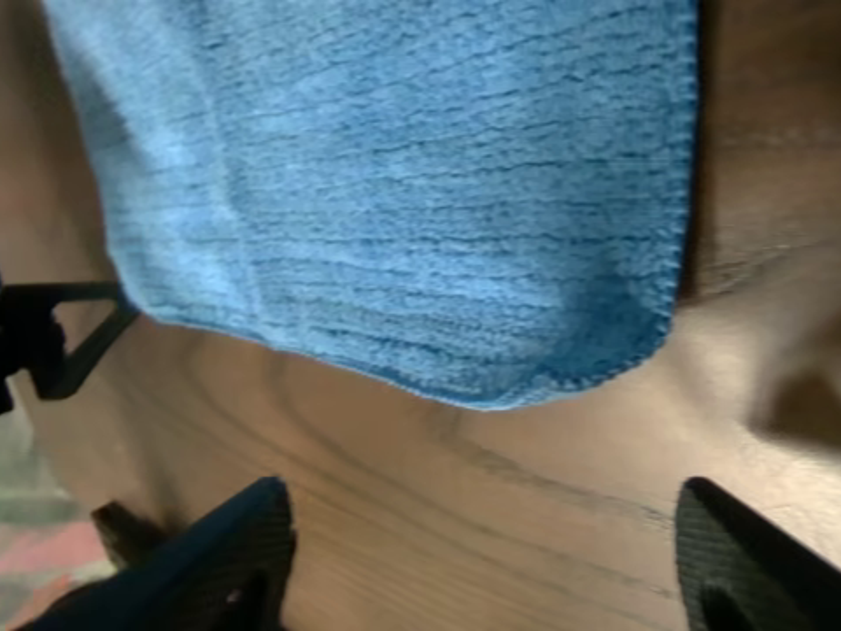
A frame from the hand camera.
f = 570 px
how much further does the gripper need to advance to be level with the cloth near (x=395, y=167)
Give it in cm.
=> That'd be 6.5 centimeters.
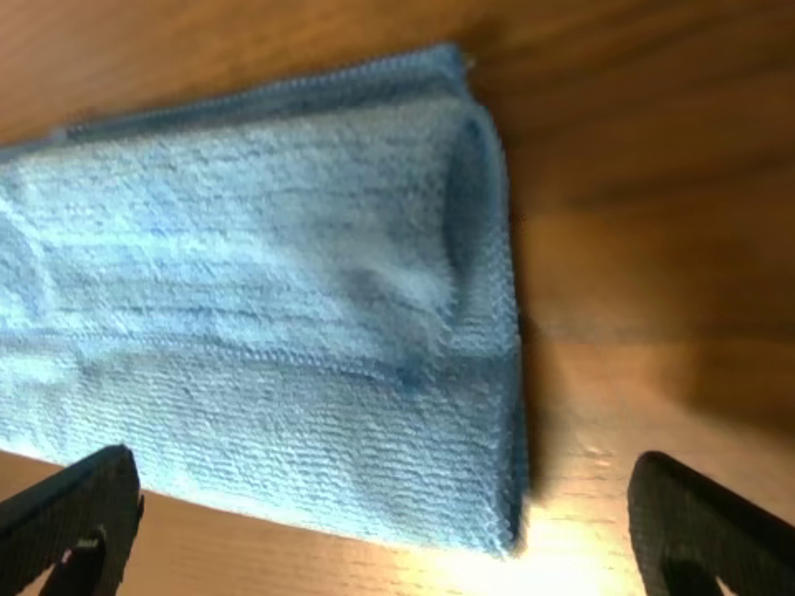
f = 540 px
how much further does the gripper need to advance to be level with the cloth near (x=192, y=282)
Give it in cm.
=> That'd be 6.3 centimeters.
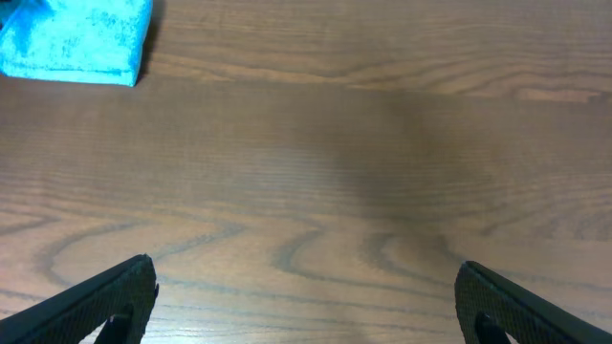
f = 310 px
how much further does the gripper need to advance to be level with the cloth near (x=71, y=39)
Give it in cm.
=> That'd be 30.3 centimeters.
